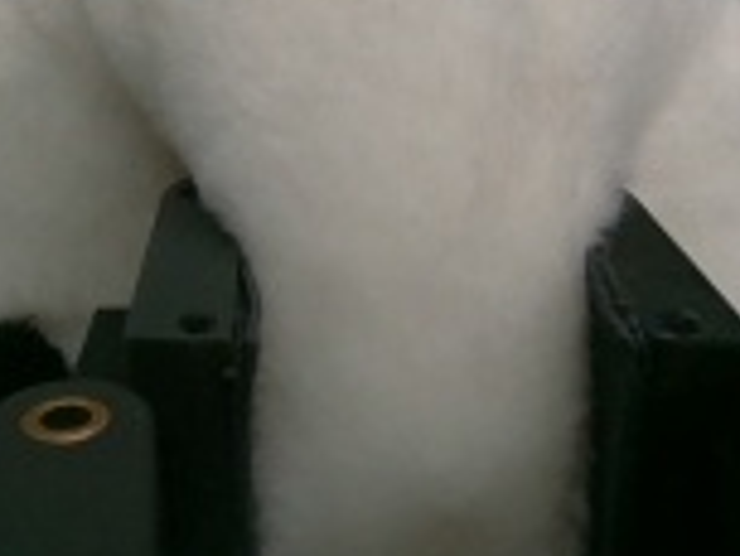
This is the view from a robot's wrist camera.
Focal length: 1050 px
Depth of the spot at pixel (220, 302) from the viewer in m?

0.080 metres

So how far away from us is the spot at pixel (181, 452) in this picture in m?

0.078 metres

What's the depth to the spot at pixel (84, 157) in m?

0.098 metres

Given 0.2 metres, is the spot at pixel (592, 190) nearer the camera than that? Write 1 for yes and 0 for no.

1

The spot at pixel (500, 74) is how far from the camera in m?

0.099 metres

